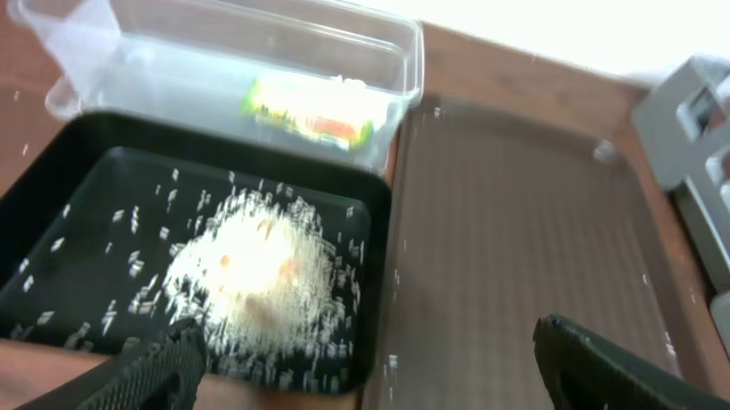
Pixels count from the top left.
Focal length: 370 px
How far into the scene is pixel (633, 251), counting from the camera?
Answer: 39.9 cm.
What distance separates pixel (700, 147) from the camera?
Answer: 43.2 cm, roughly.
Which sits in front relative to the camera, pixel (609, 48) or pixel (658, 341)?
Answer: Pixel (658, 341) is in front.
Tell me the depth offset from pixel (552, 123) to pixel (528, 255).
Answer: Estimated -13.2 cm.
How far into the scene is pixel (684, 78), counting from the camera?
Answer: Estimated at 47.5 cm.
